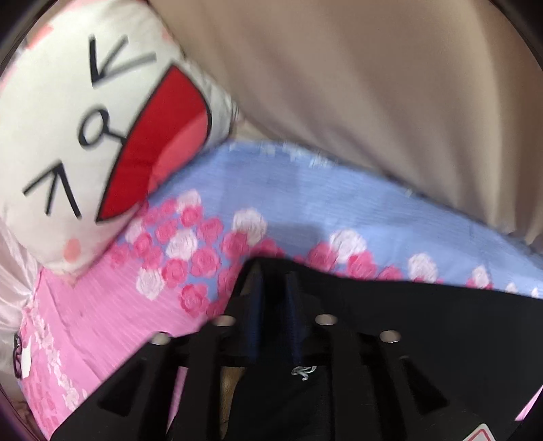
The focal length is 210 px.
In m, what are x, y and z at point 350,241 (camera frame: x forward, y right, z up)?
(0.204, 0.077, -0.014)

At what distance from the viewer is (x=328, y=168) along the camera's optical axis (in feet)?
0.825

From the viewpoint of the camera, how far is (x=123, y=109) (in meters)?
0.133

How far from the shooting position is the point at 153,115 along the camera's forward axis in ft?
0.527

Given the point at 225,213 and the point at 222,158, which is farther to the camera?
the point at 222,158

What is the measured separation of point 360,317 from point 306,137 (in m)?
0.197

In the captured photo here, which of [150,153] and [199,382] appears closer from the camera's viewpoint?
[199,382]

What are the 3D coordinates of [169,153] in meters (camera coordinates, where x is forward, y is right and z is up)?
(0.205, -0.119, 0.084)

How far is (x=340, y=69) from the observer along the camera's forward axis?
121 millimetres

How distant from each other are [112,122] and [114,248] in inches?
6.59

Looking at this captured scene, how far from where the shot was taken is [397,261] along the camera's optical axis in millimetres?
187

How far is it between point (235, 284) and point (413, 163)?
0.695 ft

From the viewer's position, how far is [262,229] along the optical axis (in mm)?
218

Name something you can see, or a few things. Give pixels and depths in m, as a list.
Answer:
- black pants [407,305]: 0.159 m
- flowered bed sheet [190,190]: 0.256 m

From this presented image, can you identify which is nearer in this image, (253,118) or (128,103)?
(128,103)

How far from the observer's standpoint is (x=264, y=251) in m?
0.205

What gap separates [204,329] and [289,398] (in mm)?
121

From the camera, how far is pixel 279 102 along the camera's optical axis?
0.614ft
